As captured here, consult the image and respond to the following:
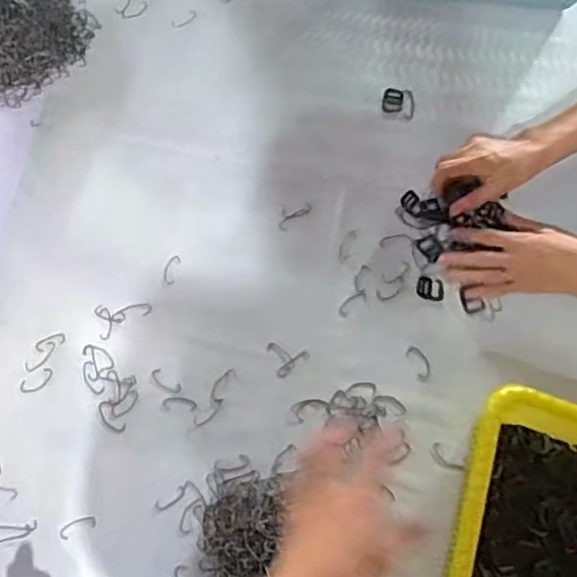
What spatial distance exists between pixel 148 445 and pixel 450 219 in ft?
1.477

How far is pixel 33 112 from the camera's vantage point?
2.454ft

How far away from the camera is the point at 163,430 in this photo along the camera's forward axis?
67.8 centimetres

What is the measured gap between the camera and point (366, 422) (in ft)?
2.364

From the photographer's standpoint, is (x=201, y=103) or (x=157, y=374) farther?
(x=201, y=103)

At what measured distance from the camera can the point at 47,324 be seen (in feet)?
2.225

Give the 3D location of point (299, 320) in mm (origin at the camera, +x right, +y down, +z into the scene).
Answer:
(9, 36, 736)

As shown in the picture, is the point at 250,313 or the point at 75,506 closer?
the point at 75,506

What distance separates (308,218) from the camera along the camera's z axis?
76.9 centimetres

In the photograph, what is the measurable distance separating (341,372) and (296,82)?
1.256 ft

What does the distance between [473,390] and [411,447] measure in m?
0.107

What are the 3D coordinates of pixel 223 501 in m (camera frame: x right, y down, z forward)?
(-0.072, 0.226, 0.666)

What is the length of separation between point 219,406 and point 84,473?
0.164 metres

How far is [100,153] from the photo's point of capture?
0.740 metres

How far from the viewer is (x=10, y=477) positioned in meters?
0.633

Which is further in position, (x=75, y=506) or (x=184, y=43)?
(x=184, y=43)

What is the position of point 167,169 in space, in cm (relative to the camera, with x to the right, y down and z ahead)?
(-15.3, -14.9, 74.8)

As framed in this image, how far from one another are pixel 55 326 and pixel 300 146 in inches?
15.02

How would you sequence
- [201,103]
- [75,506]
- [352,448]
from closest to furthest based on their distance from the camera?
[75,506]
[352,448]
[201,103]

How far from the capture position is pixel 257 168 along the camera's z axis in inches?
30.66

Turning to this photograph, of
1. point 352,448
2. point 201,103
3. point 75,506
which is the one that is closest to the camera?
point 75,506

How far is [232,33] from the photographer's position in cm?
82.8

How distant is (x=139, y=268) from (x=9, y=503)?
0.965 ft
